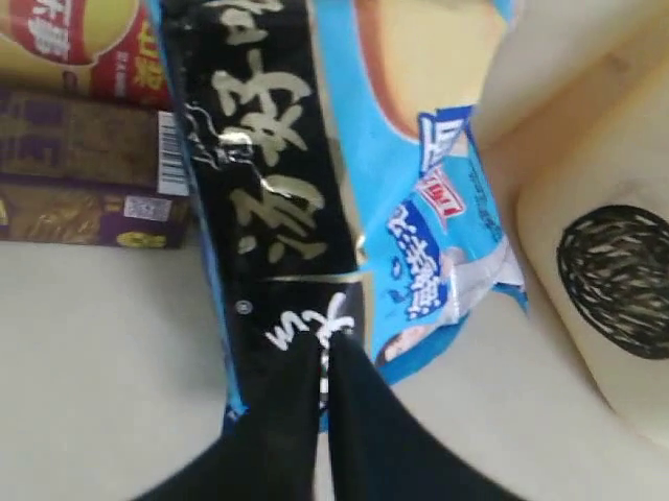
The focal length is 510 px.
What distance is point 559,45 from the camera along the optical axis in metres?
0.212

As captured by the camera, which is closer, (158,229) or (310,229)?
(310,229)

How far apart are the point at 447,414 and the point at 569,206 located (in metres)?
0.112

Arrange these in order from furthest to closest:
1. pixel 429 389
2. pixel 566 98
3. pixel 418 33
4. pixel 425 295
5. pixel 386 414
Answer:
1. pixel 566 98
2. pixel 429 389
3. pixel 425 295
4. pixel 418 33
5. pixel 386 414

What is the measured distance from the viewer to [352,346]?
106 mm

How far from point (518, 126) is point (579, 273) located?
8.5 cm

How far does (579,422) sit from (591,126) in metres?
0.140

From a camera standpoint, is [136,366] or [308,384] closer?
[308,384]

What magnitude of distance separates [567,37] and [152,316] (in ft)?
0.642

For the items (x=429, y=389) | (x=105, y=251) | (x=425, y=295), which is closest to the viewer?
(x=425, y=295)

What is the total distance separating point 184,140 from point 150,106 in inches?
2.21

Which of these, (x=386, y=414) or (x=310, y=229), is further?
(x=310, y=229)

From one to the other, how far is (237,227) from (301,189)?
0.021m

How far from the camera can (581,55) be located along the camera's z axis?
8.64 inches

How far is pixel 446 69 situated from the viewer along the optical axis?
0.471ft

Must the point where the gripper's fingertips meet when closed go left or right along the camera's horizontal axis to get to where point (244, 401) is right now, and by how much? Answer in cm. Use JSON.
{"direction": "left", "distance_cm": 2.8}

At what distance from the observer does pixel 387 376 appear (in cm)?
19.8

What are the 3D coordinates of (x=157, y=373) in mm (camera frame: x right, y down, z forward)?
(-63, 52, 187)

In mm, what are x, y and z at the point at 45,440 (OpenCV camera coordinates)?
(-91, 68, 165)

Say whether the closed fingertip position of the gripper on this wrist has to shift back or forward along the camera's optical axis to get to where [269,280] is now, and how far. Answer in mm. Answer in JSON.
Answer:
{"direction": "forward", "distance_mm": 28}

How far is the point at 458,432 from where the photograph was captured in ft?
0.722

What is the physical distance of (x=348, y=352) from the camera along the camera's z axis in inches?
4.05

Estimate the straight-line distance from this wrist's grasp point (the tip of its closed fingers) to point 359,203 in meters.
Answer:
0.045

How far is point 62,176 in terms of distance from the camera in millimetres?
162

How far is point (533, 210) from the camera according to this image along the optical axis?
10.50 inches

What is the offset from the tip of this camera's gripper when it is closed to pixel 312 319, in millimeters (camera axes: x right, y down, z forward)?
(-6, -5, 31)

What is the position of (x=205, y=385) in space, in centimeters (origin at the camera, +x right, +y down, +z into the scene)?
(-4.7, 5.8, 19.1)
